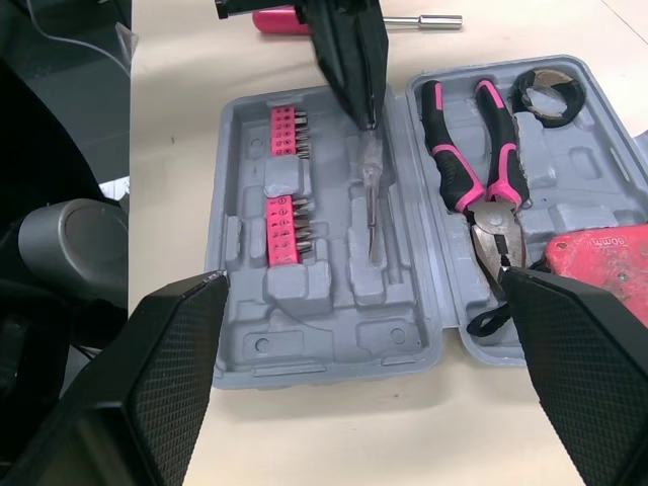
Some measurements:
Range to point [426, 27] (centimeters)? Estimated at 33.1 centimeters.
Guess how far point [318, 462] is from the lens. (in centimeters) About 19.3 centimeters.
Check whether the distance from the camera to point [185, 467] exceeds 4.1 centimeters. Yes.
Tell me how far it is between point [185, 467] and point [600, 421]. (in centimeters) They're about 7.2 centimeters apart.
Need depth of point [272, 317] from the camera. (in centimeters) It's roughly 21.3 centimeters from the lens.
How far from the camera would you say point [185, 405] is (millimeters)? Maybe 71 millimeters.
